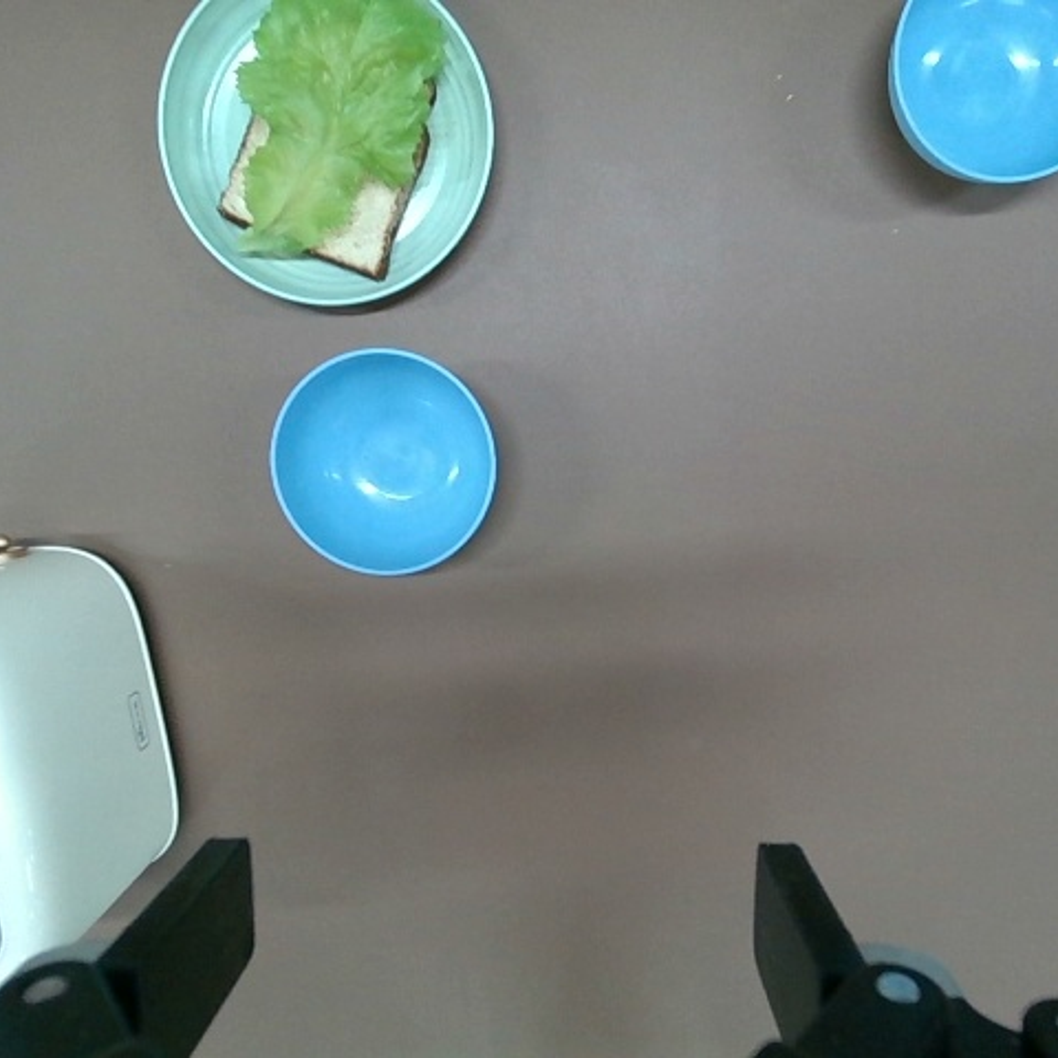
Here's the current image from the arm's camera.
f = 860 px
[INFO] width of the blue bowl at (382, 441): 13.4 cm
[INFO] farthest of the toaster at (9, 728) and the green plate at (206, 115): the green plate
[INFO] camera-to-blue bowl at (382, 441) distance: 54.8 cm
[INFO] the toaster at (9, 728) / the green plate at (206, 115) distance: 37.1 cm
